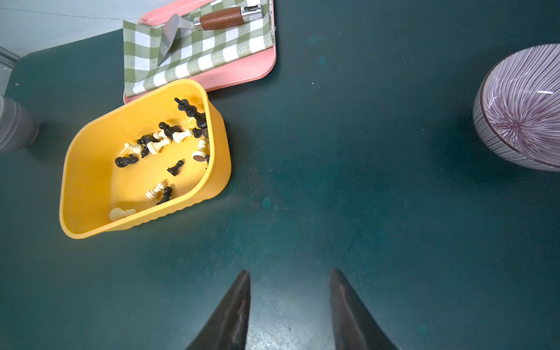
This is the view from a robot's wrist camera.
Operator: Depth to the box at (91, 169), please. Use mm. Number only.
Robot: 316
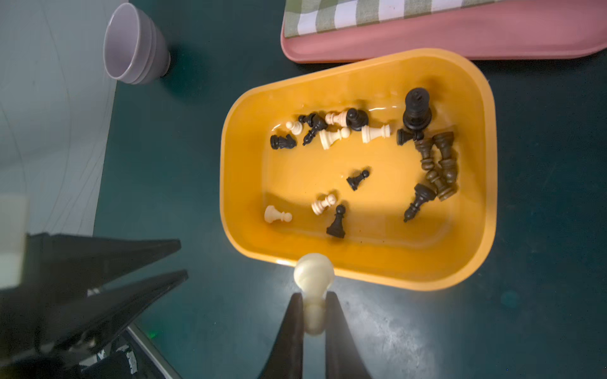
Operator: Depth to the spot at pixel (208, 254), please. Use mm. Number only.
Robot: 343
